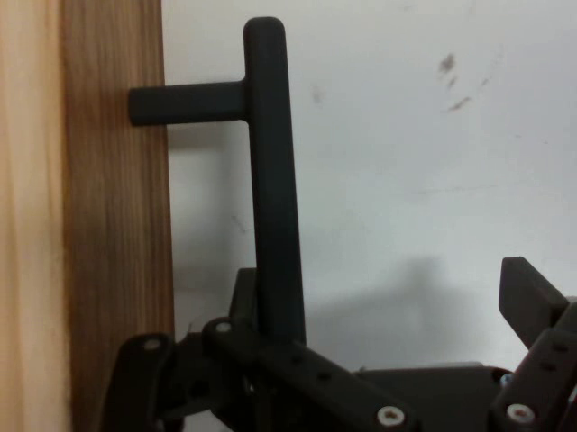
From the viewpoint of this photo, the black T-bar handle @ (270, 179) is 16.9 cm away.
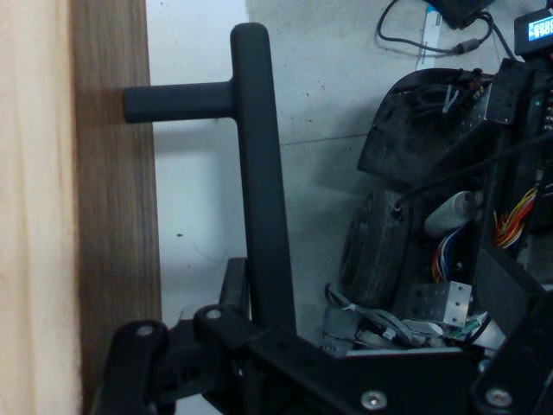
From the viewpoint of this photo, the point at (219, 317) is 13.4 cm away.
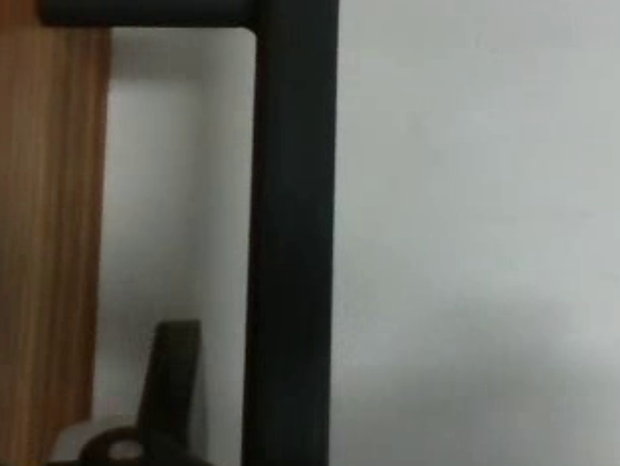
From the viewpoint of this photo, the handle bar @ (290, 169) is 20.7 cm away.
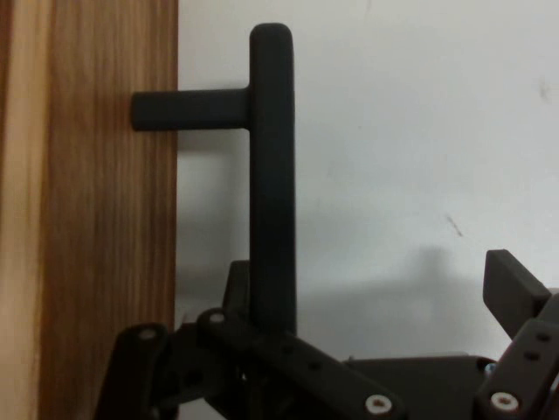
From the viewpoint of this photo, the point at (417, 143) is 22.5 cm away.
